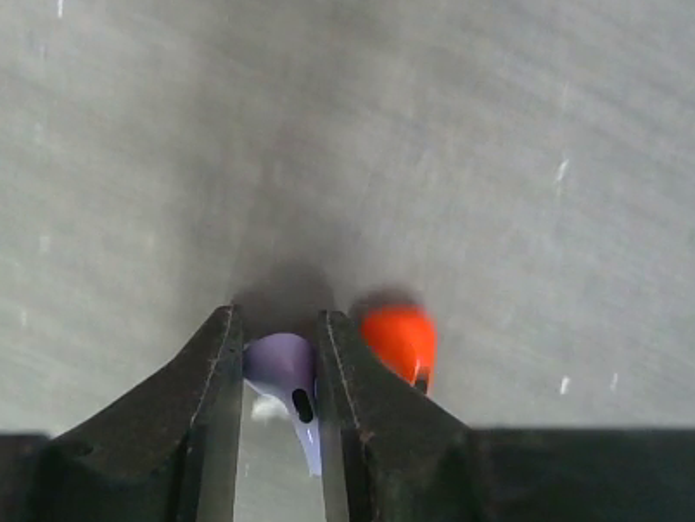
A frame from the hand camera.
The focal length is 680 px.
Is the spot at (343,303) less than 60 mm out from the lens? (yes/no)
no
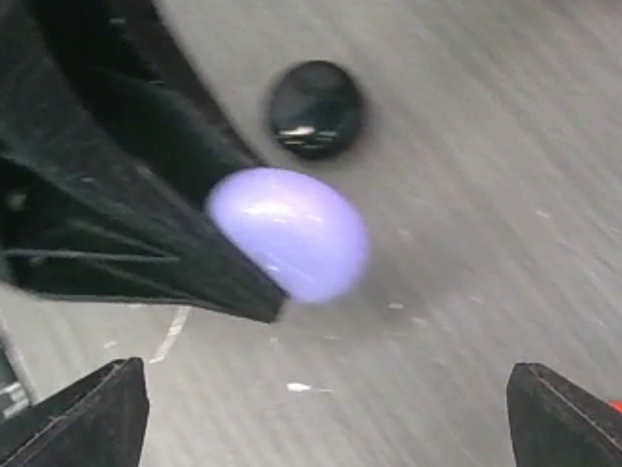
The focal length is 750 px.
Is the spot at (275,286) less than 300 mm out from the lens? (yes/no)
yes
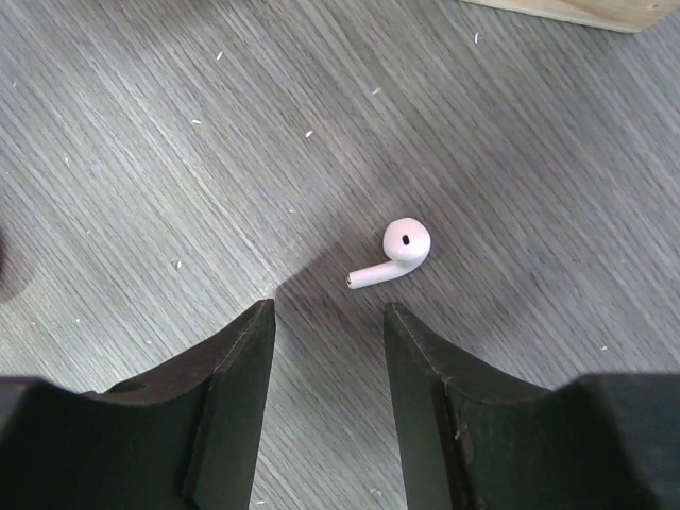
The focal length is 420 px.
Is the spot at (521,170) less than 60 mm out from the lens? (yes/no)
no
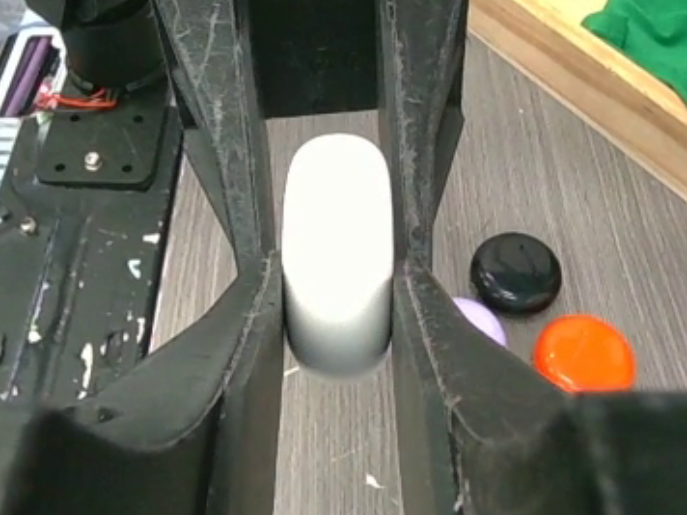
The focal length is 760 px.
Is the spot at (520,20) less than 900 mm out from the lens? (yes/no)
yes
